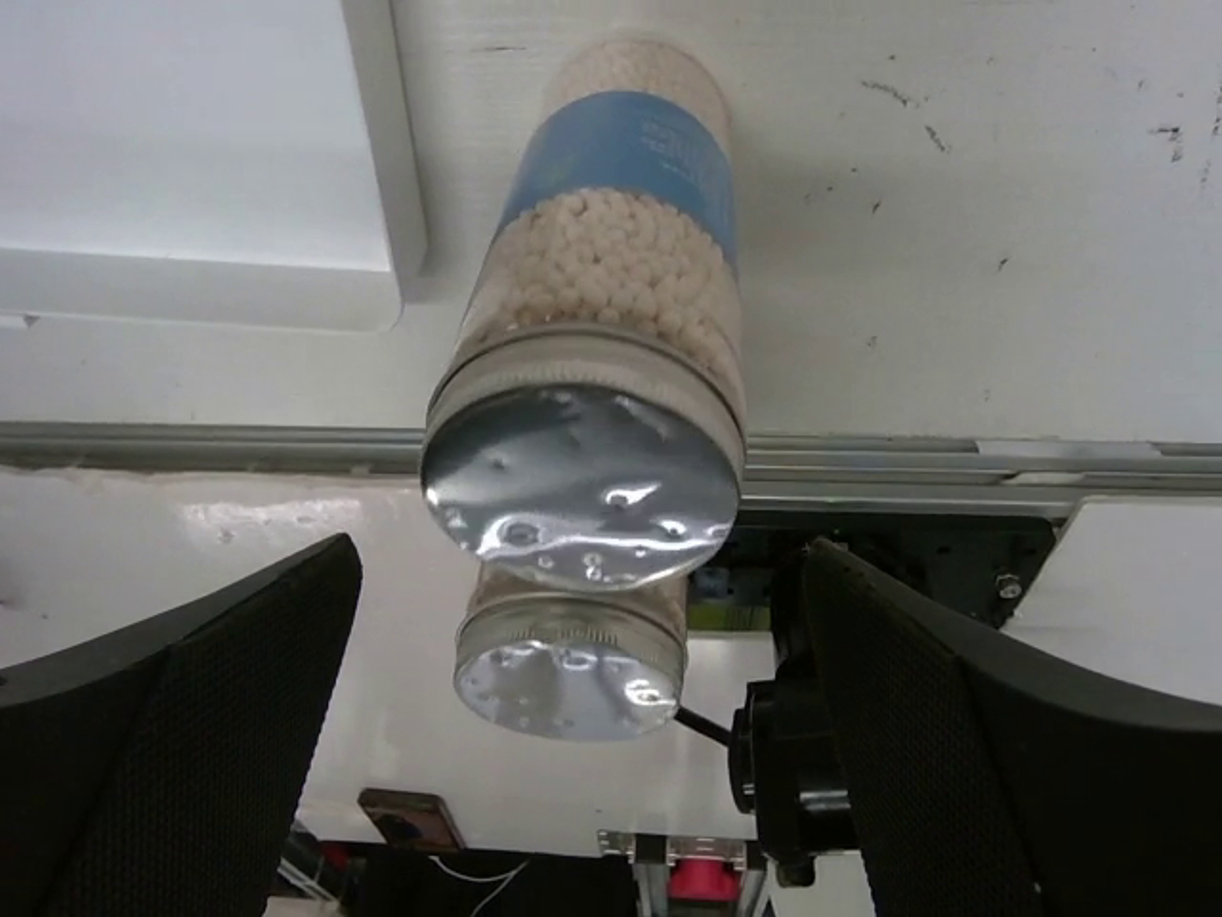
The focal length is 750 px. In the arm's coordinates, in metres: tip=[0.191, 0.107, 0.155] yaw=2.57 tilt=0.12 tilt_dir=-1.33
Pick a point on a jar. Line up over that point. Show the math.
Jar: at (554, 663)
Where the gripper would land: (579, 553)
Offset right in the picture: about -0.006 m
Offset up in the picture: about -0.037 m
Picture right, in the arm's axes = (cos(yaw), sin(yaw)) = (cos(2.57), sin(2.57)) = (-0.841, 0.541)
Picture up, in the arm's axes = (-sin(yaw), cos(yaw)) = (-0.541, -0.841)
Move = offset right * picture right + offset up * picture up = -0.006 * (-0.841, 0.541) + (-0.037) * (-0.541, -0.841) = (0.025, 0.028) m
Target = tip + move = (0.191, 0.107) + (0.025, 0.028) = (0.216, 0.135) m
Distance to move = sqrt(0.025^2 + 0.028^2) = 0.038 m
Lined up before the move (within 0.02 m)? 0.038 >= 0.02, so no
